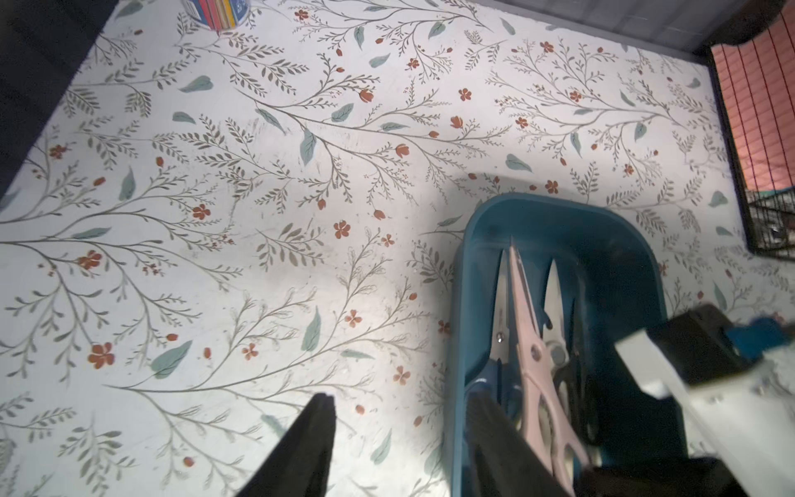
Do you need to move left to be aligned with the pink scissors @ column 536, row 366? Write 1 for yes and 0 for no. 0
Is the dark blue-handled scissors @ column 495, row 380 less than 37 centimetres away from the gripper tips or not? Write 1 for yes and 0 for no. 1
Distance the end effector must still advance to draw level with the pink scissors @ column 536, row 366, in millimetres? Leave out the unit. 87
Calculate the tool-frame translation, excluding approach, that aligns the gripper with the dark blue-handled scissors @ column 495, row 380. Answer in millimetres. right 88 and down 123
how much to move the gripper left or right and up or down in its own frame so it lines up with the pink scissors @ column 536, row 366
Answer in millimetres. right 106 and down 82
